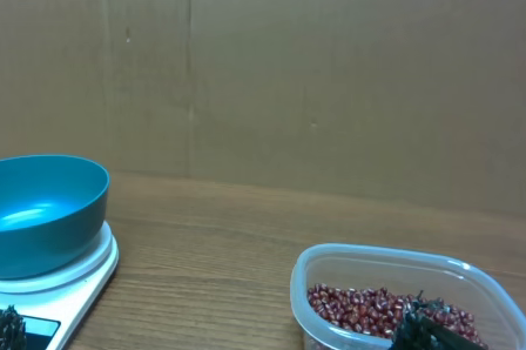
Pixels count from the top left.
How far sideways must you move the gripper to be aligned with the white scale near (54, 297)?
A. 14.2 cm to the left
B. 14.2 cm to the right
A.
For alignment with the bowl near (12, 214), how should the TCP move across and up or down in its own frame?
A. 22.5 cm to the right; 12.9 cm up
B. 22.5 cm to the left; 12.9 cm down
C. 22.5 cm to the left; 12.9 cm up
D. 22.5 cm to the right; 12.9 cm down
B.
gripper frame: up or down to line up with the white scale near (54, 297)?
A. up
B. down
B.
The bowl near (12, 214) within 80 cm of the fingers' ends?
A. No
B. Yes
B.
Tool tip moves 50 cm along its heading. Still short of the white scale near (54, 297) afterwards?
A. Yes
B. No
B.
